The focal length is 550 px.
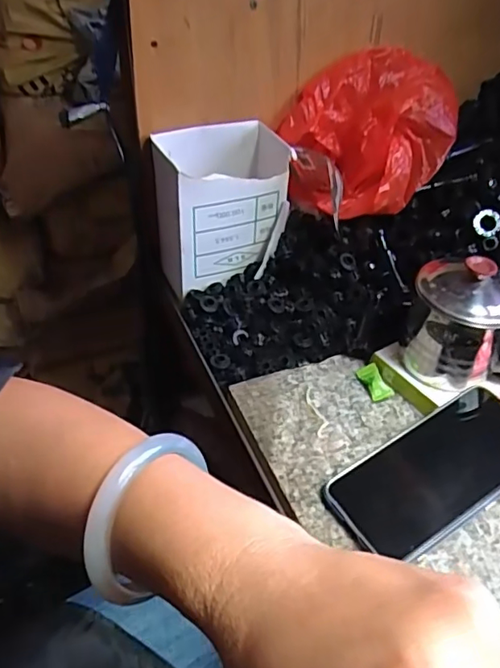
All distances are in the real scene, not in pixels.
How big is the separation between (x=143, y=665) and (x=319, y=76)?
566 mm

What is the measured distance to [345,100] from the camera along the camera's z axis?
57.8 cm

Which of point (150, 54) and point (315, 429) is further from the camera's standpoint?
point (150, 54)

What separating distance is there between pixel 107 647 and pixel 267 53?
1.845ft

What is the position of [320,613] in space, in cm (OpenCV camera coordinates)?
(1.9, 7.6, 15.1)

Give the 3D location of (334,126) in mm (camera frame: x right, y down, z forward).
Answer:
(87, -214, 570)

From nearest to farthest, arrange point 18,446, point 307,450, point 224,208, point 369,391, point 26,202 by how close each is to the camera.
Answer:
point 18,446 → point 307,450 → point 369,391 → point 224,208 → point 26,202

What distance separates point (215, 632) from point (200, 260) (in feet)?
1.400

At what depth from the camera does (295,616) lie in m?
0.155

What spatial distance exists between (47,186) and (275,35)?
24.17 inches

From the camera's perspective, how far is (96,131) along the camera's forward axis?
931 millimetres

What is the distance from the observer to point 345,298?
0.542 metres

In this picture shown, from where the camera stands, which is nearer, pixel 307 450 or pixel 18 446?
pixel 18 446

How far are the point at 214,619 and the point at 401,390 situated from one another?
1.127ft

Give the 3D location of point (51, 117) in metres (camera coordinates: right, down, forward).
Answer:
(-0.344, -0.377, 0.955)

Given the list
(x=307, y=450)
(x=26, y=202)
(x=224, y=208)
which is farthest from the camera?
(x=26, y=202)

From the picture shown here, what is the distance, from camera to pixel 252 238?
57.0 cm

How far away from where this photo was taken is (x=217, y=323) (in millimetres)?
543

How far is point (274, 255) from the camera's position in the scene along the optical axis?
56.8cm

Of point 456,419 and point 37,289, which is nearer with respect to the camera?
point 456,419

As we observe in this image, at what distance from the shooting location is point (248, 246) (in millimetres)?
574

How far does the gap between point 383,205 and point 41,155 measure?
2.286 feet

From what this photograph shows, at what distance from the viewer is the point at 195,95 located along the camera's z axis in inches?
22.26
